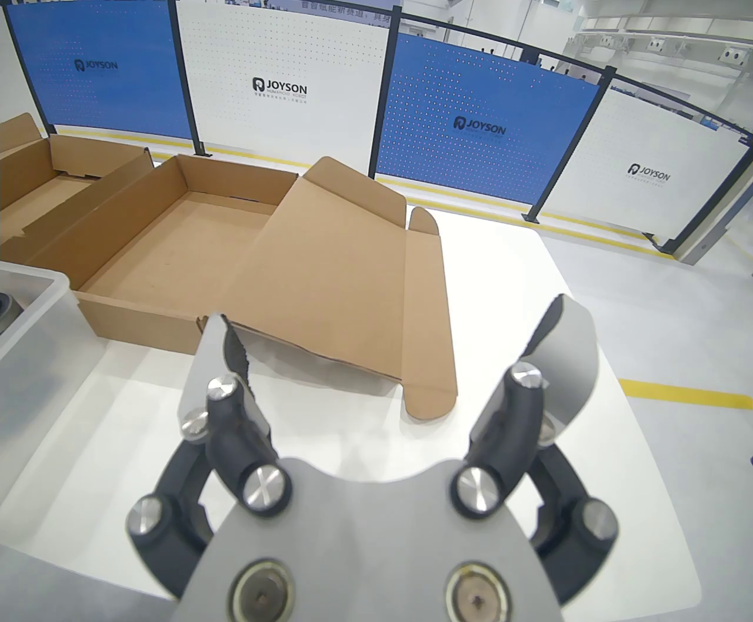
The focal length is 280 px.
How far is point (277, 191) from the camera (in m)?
0.49
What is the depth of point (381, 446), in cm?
26.3
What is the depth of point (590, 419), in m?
0.31
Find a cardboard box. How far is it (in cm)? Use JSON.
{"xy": [315, 262], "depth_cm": 35.3}
